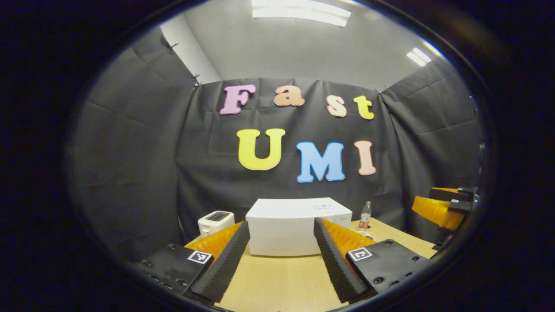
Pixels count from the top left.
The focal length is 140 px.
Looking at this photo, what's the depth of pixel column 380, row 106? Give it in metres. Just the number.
1.066
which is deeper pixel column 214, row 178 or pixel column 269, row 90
pixel column 269, row 90
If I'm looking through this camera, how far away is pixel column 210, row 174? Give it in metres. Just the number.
0.907
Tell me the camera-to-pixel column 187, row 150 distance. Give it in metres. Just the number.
0.910
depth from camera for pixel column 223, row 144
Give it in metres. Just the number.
0.970
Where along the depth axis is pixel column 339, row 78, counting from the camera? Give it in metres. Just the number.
1.951
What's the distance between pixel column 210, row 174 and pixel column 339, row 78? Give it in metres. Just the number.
2.651
